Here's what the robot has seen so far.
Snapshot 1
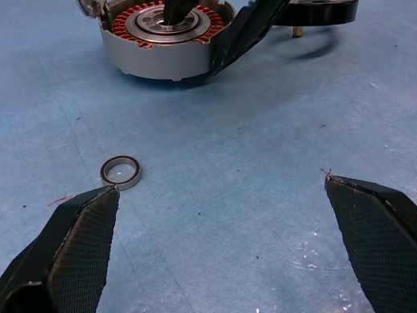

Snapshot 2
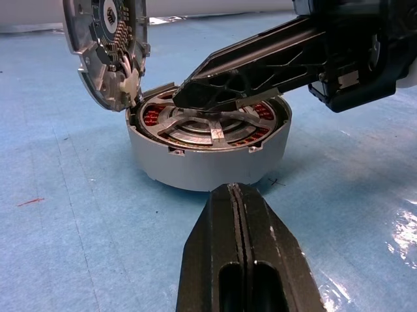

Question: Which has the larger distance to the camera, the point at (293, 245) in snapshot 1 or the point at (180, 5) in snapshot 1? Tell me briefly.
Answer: It's the point at (180, 5) in snapshot 1.

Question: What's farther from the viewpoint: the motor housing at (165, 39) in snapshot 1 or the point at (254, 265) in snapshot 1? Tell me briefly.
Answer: Looks like the motor housing at (165, 39) in snapshot 1.

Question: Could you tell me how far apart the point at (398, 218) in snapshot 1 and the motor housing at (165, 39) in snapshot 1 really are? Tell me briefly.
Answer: That's roughly 17.8 cm.

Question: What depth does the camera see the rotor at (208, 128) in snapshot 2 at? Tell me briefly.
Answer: About 14.1 cm.

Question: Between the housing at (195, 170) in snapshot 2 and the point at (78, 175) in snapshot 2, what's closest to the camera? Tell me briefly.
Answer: It's the housing at (195, 170) in snapshot 2.

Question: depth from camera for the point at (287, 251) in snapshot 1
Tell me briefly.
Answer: Around 14.1 cm.

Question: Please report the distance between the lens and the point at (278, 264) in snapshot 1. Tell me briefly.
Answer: Looks like 13.7 cm.

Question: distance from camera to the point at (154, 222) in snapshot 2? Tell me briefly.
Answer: Close to 13.8 cm.

